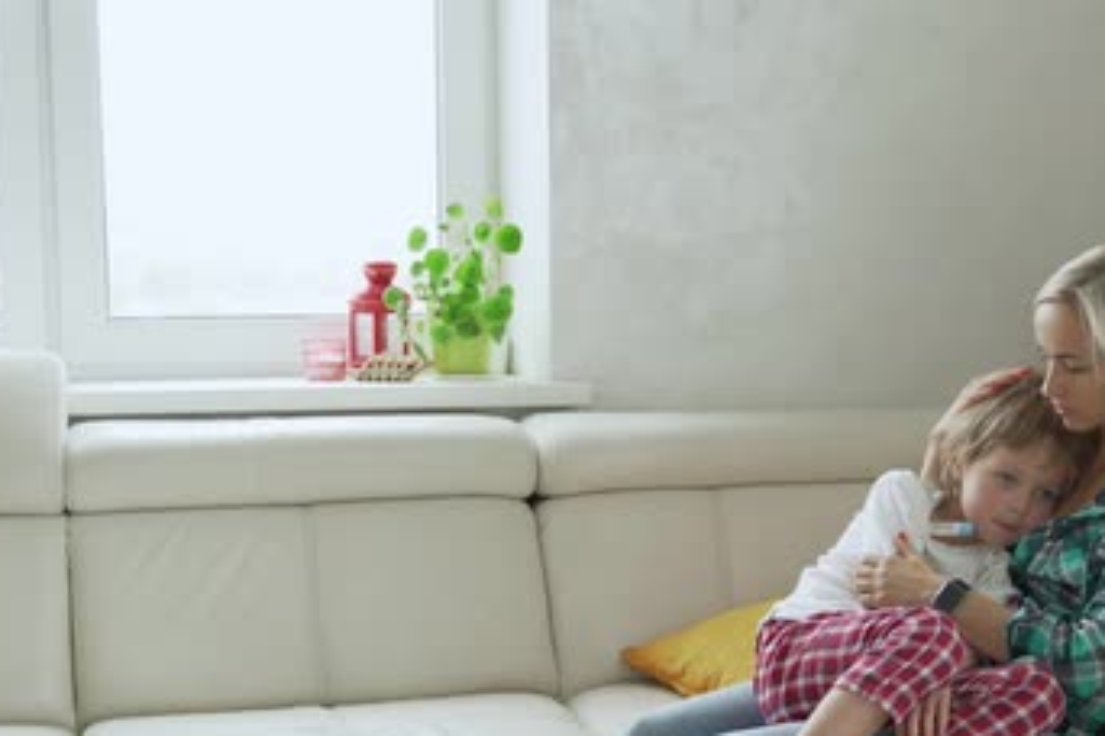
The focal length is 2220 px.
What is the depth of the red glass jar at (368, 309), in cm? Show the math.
Edge pixels: (371, 261), (361, 368)
Actual size ≈ 19.1 cm
Apparent size = √((371 - 361)² + (368 - 261)²) = 107 px
Depth = focal length · actual size / apparent size = 2220 · 19.1 / 107 = 396.3 cm
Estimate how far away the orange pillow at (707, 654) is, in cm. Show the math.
Edge pixels: (621, 655), (773, 605)
Actual size ≈ 24.5 cm
Apparent size = √((773 - 621)² + (655 - 605)²) = 160 px
Depth = focal length · actual size / apparent size = 2220 · 24.5 / 160 = 339.9 cm
